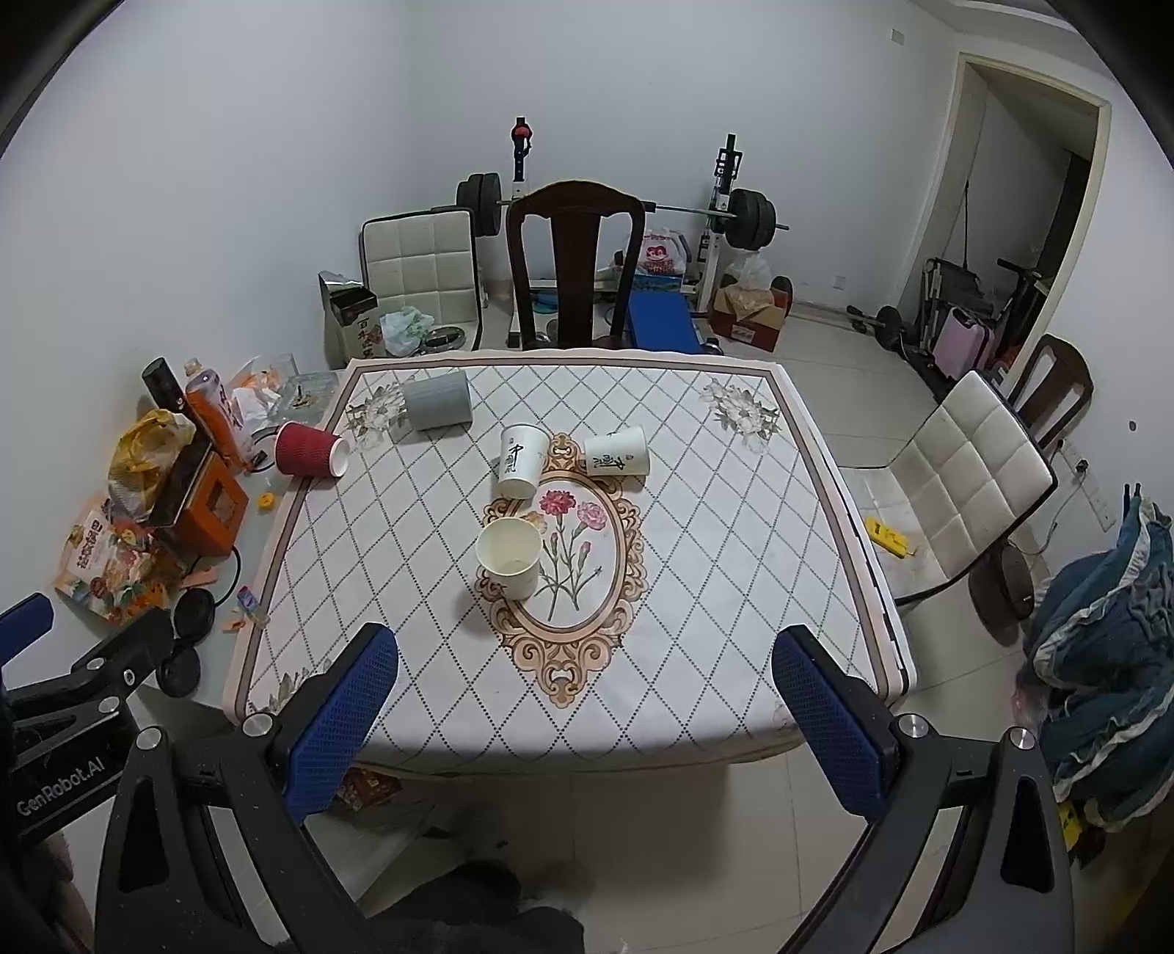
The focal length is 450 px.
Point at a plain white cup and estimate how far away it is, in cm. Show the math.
Location: (507, 548)
Endpoints: (478, 558), (538, 558)
Size in pixels = 538 - 478 = 60 px
Real size: about 6.9 cm
Depth = focal length * real size / size in pixels = 450 * 6.9 / 60 = 51.8 cm
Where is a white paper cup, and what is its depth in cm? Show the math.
Location: (523, 442)
Endpoints: (518, 498), (527, 424)
Size in pixels = sqrt((527 - 518)^2 + (498 - 424)^2) = 75 px
Real size: about 10.6 cm
Depth = focal length * real size / size in pixels = 450 * 10.6 / 75 = 63.6 cm
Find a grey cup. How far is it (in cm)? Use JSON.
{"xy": [434, 402], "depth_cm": 67.2}
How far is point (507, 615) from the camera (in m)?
0.533
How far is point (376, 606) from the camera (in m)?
0.527
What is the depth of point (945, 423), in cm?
91.4
